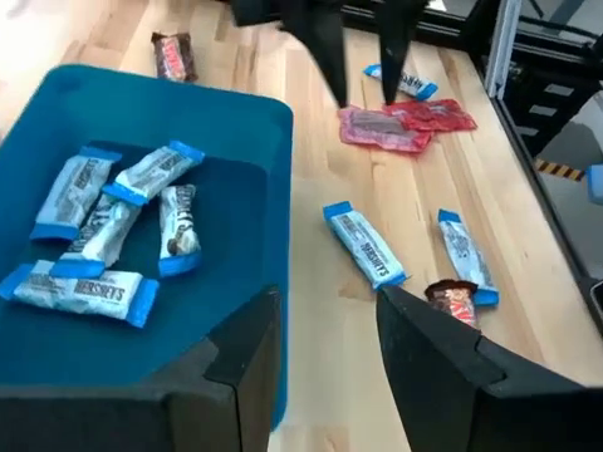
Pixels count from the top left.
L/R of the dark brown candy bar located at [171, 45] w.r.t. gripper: left
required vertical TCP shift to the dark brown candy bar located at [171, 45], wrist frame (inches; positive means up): 4
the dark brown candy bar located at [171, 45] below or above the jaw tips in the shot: above
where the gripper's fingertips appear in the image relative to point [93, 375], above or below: above
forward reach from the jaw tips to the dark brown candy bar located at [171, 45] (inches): 15
